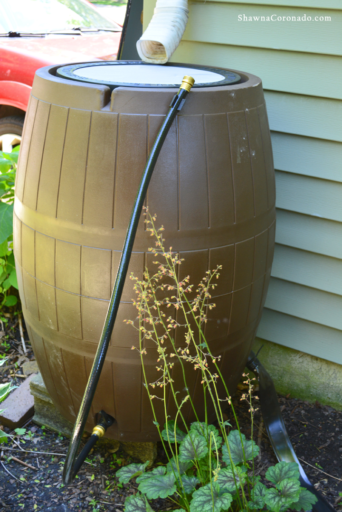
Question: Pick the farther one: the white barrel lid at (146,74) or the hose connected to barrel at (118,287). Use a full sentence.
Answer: As for the white barrel lid at (146,74) and the hose connected to barrel at (118,287), the farther away is the white barrel lid.

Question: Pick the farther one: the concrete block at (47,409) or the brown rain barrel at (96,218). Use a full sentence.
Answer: As for the concrete block at (47,409) and the brown rain barrel at (96,218), the farther away is the concrete block.

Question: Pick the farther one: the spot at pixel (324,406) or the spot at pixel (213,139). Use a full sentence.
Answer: As for the spot at pixel (324,406) and the spot at pixel (213,139), the farther away is the spot at pixel (324,406).

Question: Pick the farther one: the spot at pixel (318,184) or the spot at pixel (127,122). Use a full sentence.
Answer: As for the spot at pixel (318,184) and the spot at pixel (127,122), the farther away is the spot at pixel (318,184).

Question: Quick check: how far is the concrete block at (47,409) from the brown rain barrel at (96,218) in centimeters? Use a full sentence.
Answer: Measured in 3D, the distance from the concrete block at (47,409) to the brown rain barrel at (96,218) is 68 cm.

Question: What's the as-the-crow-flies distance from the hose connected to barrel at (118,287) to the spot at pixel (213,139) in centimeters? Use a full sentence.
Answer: The Euclidean distance from the hose connected to barrel at (118,287) to the spot at pixel (213,139) measures 39 cm.

